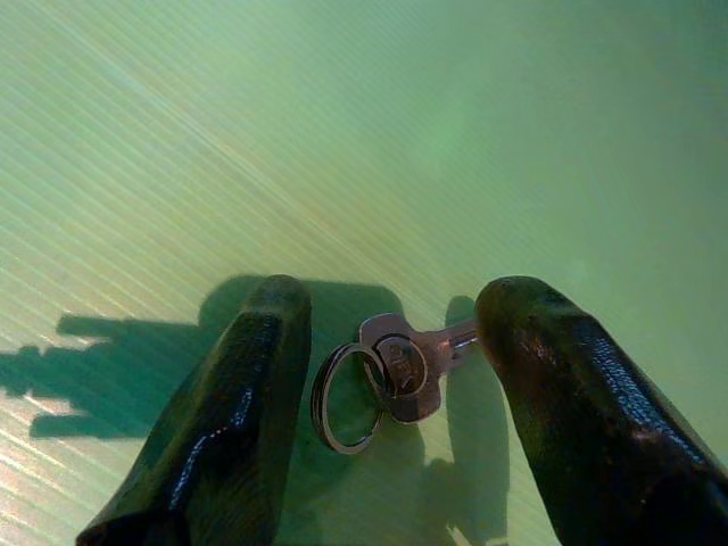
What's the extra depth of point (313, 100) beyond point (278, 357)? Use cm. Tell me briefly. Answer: By about 5.2 centimeters.
